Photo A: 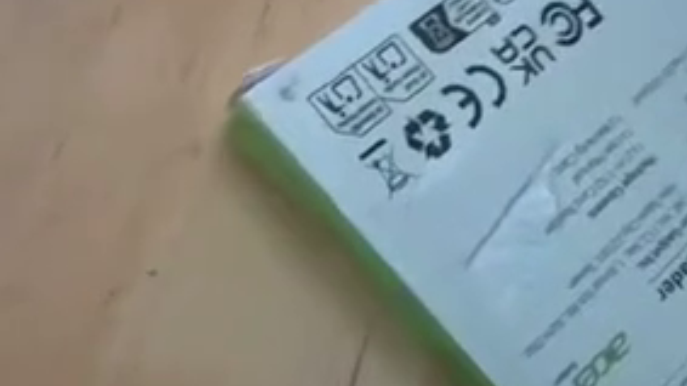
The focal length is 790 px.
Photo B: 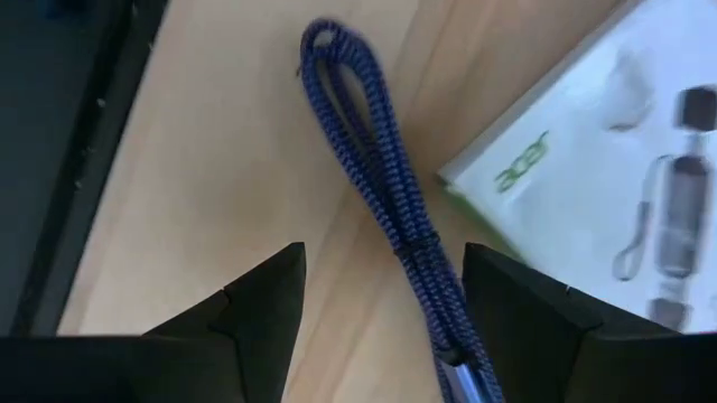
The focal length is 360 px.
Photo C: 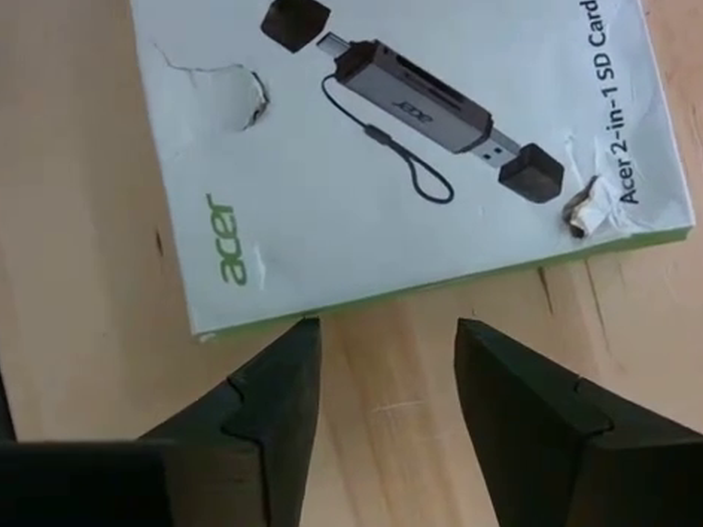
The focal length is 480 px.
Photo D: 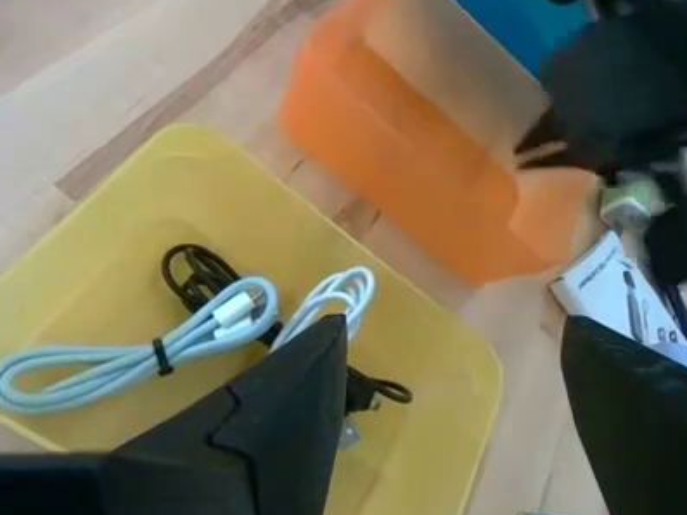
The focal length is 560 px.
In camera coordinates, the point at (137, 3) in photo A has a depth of 10.6 cm.
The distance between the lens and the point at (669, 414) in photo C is 12.6 cm.
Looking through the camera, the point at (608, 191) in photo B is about 10.6 cm away.
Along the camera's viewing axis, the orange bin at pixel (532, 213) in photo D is 39.1 cm out.
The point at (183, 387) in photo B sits 4.2 cm from the camera.
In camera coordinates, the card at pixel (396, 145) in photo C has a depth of 10.9 cm.
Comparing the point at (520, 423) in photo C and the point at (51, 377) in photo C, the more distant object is the point at (51, 377) in photo C.
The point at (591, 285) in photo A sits 10.1 cm from the camera.
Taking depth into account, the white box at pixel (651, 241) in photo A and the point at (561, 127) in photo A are 2.0 cm apart.
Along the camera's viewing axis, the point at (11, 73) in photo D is 27.9 cm out.
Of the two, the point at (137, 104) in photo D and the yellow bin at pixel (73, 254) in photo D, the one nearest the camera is the yellow bin at pixel (73, 254) in photo D.
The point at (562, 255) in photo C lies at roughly 11.2 cm from the camera.
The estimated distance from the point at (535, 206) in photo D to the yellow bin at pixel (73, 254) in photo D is 29.4 cm.
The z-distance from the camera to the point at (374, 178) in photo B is 11.4 cm.
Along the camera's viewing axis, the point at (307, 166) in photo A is 9.6 cm out.
